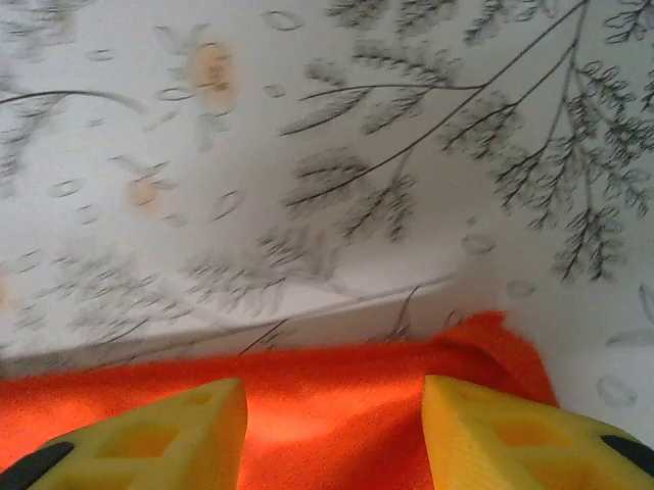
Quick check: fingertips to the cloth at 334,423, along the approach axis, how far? 1.0 cm.
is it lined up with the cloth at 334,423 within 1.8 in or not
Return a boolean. True
